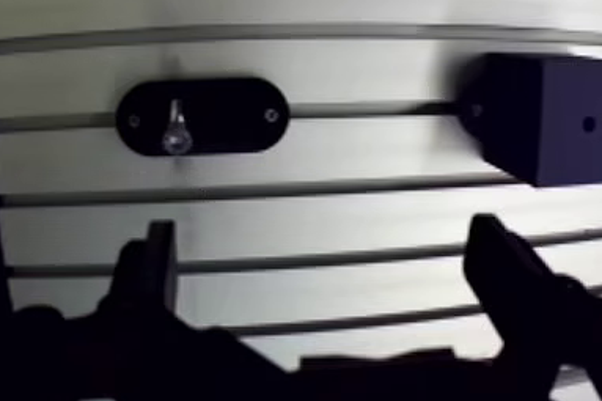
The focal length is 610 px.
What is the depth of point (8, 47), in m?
0.36
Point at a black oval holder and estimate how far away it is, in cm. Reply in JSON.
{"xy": [239, 117], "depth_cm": 35.9}
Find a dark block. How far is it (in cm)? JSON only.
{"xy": [547, 123], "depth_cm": 30.8}
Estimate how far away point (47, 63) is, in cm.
36.1
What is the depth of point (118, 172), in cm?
37.8
